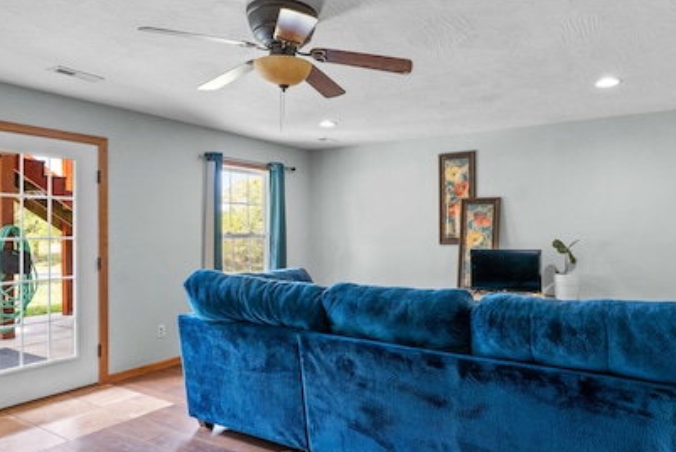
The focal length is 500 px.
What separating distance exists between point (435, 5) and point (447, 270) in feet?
11.4

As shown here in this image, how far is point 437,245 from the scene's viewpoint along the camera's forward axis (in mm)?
5492

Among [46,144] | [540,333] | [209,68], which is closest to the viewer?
[540,333]

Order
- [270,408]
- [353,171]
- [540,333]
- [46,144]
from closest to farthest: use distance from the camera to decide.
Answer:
[540,333] → [270,408] → [46,144] → [353,171]

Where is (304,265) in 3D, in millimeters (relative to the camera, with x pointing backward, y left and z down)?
(-6578, 415, 535)

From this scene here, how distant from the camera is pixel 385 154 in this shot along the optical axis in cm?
594

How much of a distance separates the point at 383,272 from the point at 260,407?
328cm

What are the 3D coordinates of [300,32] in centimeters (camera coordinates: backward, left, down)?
(-234, 16, -87)

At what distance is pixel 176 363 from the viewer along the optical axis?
4888mm

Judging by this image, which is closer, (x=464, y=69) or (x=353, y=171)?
(x=464, y=69)

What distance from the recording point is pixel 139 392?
407 cm

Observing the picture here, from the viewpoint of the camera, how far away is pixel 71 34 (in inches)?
113

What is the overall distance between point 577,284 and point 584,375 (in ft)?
9.52

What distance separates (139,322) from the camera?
15.1 ft

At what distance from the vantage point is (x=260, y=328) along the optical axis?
2.82 meters

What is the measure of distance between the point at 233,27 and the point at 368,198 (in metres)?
3.57

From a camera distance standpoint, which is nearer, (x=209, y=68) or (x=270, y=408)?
(x=270, y=408)

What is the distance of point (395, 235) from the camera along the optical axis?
19.2 feet

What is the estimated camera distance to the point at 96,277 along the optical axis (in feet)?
14.1

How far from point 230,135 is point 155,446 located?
11.1 ft

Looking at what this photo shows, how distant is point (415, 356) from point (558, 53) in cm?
202

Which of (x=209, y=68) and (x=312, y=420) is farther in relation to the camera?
(x=209, y=68)

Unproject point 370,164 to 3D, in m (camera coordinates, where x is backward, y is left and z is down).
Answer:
(-6.07, -0.42, -0.74)
